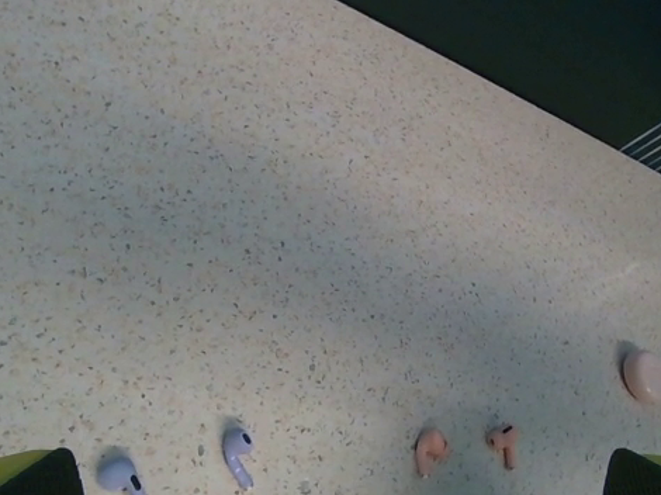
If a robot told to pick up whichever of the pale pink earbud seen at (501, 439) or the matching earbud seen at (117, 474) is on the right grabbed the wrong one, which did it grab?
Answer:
the matching earbud
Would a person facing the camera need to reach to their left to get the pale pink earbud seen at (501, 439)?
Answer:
yes
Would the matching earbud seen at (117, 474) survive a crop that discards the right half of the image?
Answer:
yes
